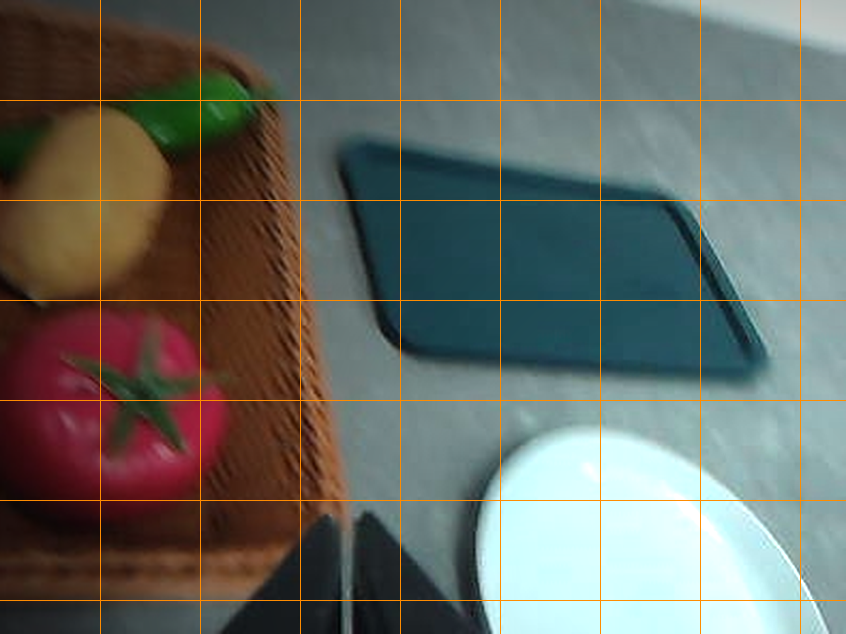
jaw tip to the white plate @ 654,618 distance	379 millimetres
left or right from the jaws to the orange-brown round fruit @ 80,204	Left
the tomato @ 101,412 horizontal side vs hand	Left
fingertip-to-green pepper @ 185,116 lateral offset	78 millimetres left
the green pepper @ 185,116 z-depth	457 millimetres
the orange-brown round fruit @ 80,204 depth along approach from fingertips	269 millimetres
